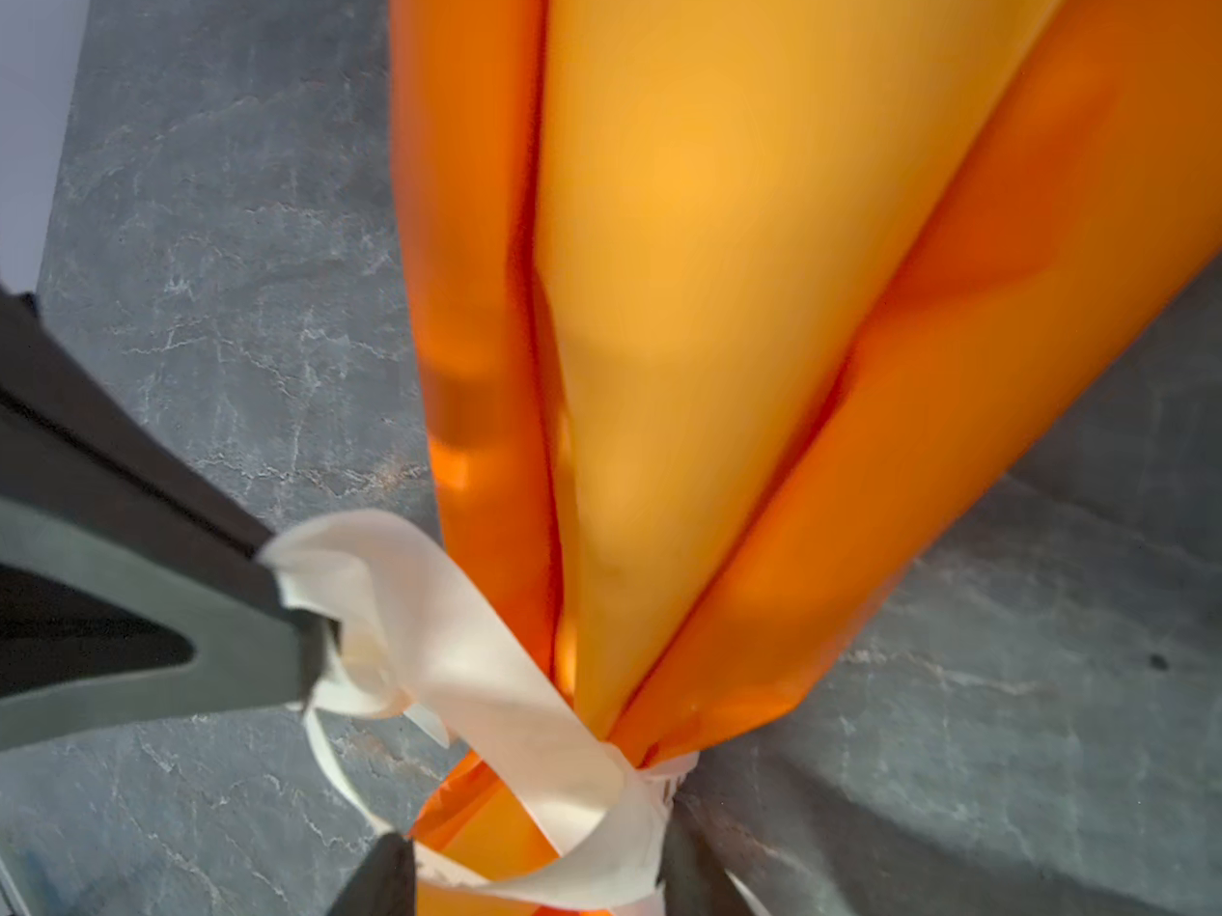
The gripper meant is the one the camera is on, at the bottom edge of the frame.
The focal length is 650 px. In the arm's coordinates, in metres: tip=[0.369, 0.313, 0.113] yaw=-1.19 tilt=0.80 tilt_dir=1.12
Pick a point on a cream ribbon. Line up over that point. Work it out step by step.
Cream ribbon: at (483, 659)
Where the gripper would land: (679, 767)
Error right in the picture ≈ -0.006 m
Error up in the picture ≈ 0.027 m
Picture right, in the arm's axes = (cos(yaw), sin(yaw)) = (cos(-1.19), sin(-1.19)) = (0.372, -0.928)
Picture up, in the arm's axes = (-sin(yaw), cos(yaw)) = (0.928, 0.372)
Move = error right × picture right + error up × picture up = -0.006 × (0.372, -0.928) + 0.027 × (0.928, 0.372) = (0.023, 0.016) m
Target = tip + move = (0.369, 0.313) + (0.023, 0.016) = (0.392, 0.329) m
Length of the move = √(0.023² + 0.016²) = 0.028 m
Lined up before the move (within 0.02 m)? 0.028 ≥ 0.02, so no
